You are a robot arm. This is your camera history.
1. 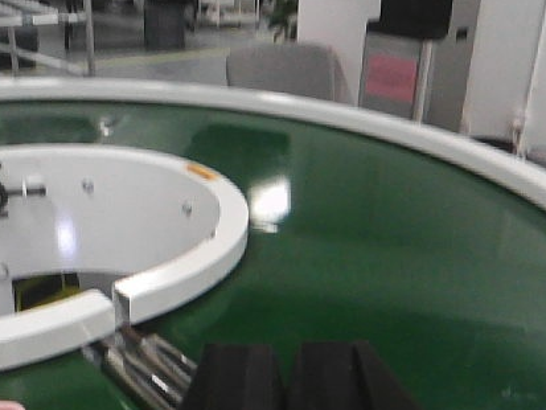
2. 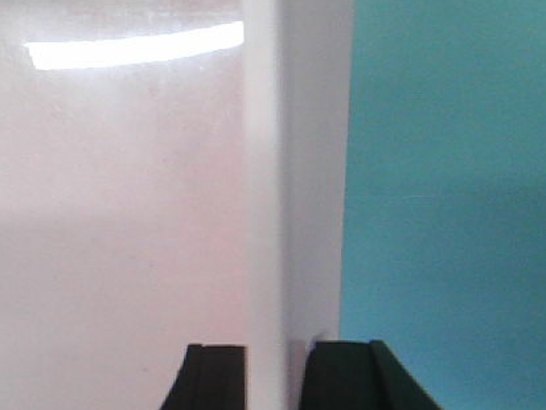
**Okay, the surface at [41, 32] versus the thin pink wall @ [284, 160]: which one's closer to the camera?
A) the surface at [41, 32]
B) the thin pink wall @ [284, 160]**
B

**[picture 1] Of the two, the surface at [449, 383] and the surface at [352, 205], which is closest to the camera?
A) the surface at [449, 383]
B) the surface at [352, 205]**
A

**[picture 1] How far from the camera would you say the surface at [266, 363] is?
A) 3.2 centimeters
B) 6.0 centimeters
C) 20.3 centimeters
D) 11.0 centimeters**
D

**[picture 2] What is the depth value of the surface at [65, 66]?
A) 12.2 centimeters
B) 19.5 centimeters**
B

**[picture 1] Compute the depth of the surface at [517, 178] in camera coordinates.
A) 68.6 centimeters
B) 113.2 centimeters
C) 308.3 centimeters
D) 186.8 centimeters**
B

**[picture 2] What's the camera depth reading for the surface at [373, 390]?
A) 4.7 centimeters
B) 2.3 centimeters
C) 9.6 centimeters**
C

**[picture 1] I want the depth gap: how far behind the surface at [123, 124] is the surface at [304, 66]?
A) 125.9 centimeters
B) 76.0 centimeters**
B

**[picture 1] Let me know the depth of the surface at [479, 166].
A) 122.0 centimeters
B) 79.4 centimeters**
A

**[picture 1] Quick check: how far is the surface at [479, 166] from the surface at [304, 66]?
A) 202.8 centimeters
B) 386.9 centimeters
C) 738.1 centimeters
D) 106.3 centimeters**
D

